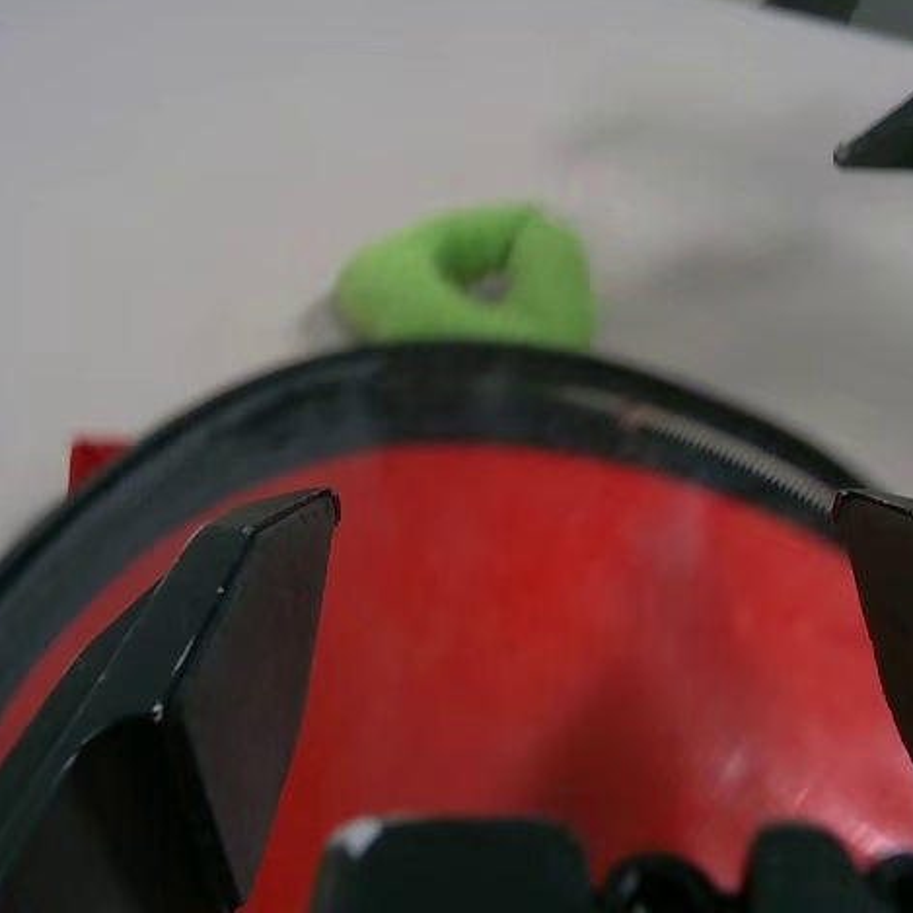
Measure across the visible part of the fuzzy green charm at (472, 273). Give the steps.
Physical span ~ 7.6 cm
Endpoints: (344, 269), (589, 278)
Span in the image = sqrt((589 - 344)**2 + (278 - 269)**2) = 245 px
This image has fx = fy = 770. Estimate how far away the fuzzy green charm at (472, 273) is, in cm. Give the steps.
Distance = focal length * physical span / span in the image = 770 * 7.6 / 245 = 23.9 cm
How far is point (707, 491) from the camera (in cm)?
18.1
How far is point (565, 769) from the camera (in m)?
0.131
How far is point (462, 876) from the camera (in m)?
0.052
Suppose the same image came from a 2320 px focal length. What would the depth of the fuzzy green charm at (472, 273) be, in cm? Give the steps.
Distance = focal length * physical span / span in the image = 2320 * 7.6 / 245 = 72.0 cm
